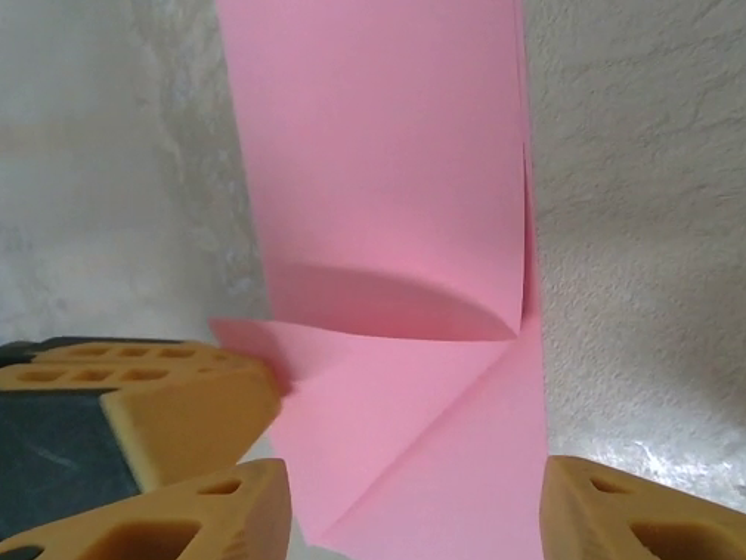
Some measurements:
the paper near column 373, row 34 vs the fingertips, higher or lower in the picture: higher
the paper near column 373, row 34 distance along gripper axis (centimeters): 7
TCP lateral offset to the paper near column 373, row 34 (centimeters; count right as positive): -1
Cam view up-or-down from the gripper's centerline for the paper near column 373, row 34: up
